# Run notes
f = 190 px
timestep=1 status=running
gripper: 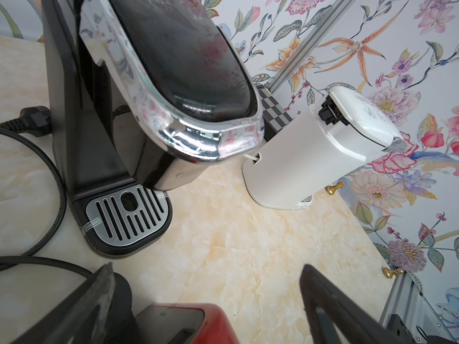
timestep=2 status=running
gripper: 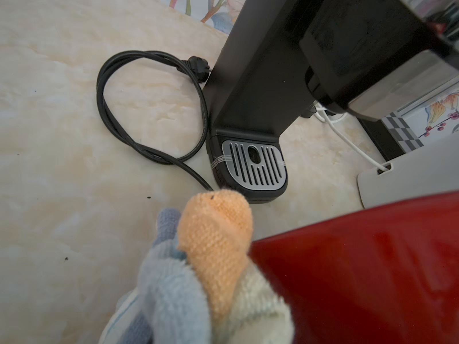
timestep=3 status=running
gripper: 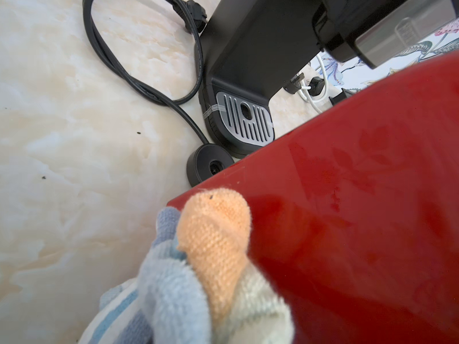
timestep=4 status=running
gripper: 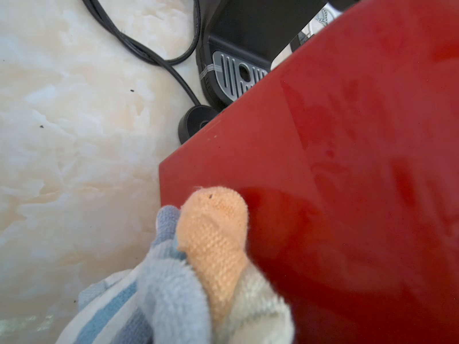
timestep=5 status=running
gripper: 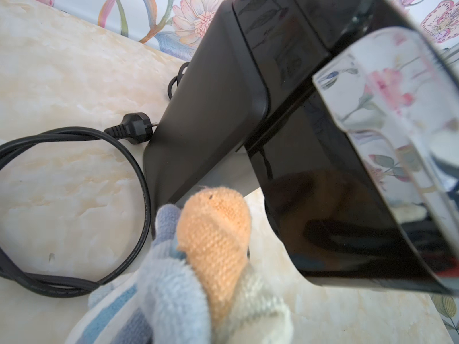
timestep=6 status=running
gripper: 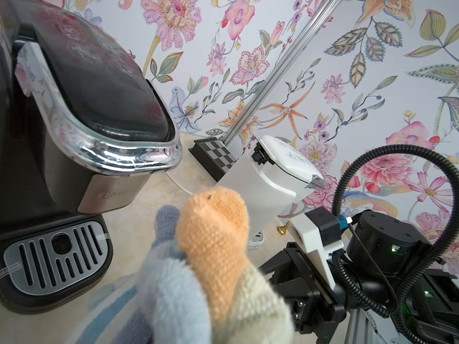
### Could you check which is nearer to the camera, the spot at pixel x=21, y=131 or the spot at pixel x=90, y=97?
The spot at pixel x=90, y=97

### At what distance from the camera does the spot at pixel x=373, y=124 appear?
65.7 cm

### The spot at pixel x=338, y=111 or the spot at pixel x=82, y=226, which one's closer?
The spot at pixel x=82, y=226

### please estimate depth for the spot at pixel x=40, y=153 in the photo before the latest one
17.9 cm

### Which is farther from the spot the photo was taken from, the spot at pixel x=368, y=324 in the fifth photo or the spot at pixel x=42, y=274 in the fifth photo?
The spot at pixel x=368, y=324 in the fifth photo

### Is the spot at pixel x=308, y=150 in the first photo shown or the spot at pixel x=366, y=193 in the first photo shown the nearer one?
The spot at pixel x=308, y=150 in the first photo shown

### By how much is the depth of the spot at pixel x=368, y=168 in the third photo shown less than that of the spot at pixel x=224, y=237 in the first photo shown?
27.2 cm

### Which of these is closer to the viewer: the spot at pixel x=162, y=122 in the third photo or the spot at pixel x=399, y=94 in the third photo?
The spot at pixel x=399, y=94 in the third photo

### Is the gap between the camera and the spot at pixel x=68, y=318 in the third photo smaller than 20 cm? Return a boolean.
True

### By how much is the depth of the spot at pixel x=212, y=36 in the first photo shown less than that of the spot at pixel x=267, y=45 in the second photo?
5.3 cm

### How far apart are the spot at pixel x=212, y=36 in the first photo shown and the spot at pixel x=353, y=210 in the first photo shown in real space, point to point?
78.3 cm

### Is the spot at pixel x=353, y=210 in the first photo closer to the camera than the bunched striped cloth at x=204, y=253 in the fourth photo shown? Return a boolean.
False

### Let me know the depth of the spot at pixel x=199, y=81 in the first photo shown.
10.1 cm

